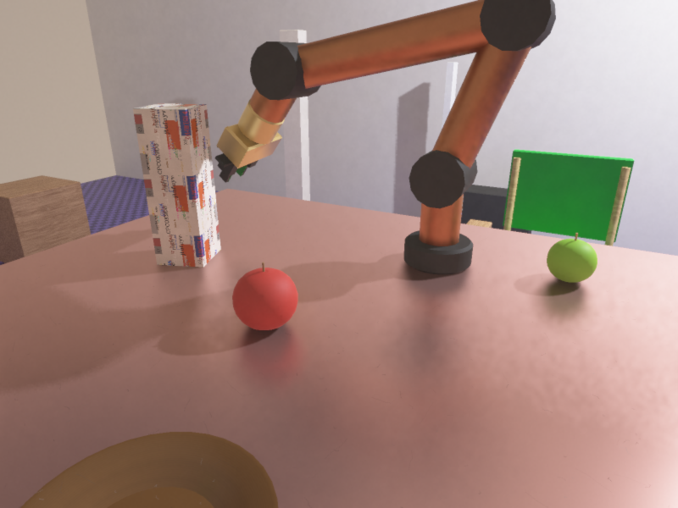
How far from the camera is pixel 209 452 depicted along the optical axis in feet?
1.11

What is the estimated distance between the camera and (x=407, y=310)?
0.56 metres

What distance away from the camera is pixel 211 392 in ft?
1.39

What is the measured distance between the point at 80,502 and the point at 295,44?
558 millimetres

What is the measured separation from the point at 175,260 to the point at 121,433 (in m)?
0.33

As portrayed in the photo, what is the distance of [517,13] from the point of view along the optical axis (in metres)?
0.51

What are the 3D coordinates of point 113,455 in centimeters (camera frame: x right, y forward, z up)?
(-15.5, 33.2, -13.9)

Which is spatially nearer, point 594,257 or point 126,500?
point 126,500

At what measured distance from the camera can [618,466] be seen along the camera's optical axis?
346mm

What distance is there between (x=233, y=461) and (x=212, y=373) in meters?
0.13

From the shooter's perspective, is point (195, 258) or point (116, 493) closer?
point (116, 493)

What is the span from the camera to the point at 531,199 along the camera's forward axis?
6.367 ft

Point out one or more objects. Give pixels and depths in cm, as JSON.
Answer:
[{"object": "box", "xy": [179, 182], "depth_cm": 63.0}]

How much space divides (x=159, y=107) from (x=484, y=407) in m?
0.52

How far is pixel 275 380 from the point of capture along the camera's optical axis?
438mm

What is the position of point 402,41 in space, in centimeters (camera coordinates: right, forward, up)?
(7.5, 57.1, 25.2)

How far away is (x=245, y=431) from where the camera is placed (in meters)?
0.38

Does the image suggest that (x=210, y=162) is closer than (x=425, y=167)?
No
